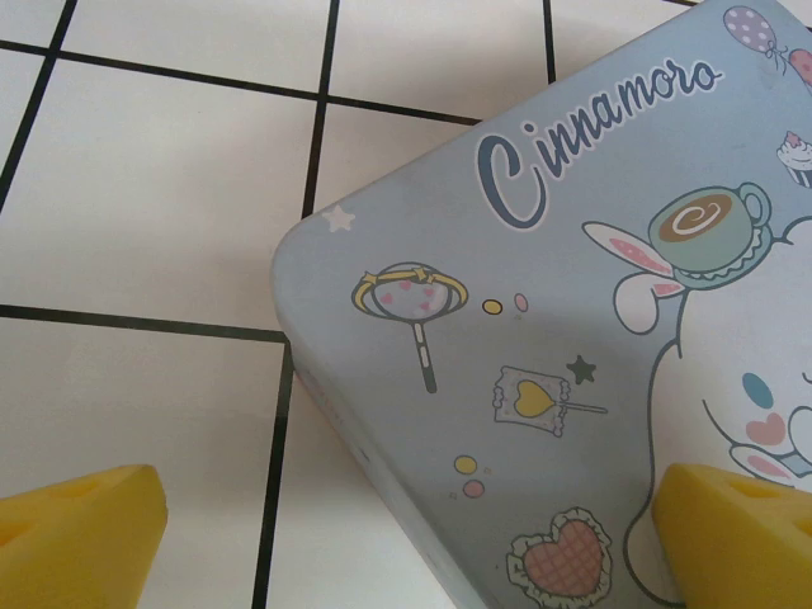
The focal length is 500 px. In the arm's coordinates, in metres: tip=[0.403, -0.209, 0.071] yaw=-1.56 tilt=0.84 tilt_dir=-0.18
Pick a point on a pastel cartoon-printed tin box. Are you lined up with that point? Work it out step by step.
Pastel cartoon-printed tin box: at (553, 311)
Going straight down, the gripper lands at: (411, 490)
Error right in the picture: about 0.027 m
Error up in the picture: about 0.034 m
Picture right, in the arm's axes = (cos(yaw), sin(yaw)) = (cos(-1.56), sin(-1.56)) = (0.011, -1.000)
Picture up, in the arm's axes = (-sin(yaw), cos(yaw)) = (1.000, 0.011)
Move = error right * picture right + error up * picture up = 0.027 * (0.011, -1.000) + 0.034 * (1.000, 0.011) = (0.034, -0.027) m
New position = tip + move = (0.403, -0.209) + (0.034, -0.027) = (0.437, -0.236) m
Length of the move = sqrt(0.034^2 + (-0.027)^2) = 0.043 m
Lined up (within 0.02 m)? 0.043 >= 0.02, so no
